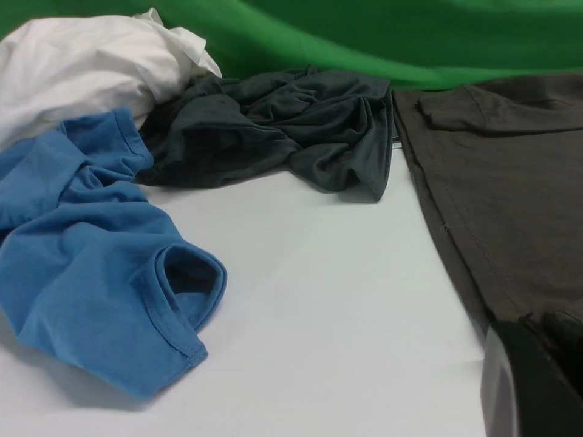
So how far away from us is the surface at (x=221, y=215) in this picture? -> 470 millimeters
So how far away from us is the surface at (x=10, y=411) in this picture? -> 321 millimeters
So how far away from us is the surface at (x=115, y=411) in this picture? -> 311 millimeters
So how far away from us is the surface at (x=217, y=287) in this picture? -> 360 millimeters
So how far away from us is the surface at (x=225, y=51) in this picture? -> 605 millimeters
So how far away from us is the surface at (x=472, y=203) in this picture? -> 434 millimeters
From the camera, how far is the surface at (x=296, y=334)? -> 342 millimeters
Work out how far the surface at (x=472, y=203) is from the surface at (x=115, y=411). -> 298 millimeters
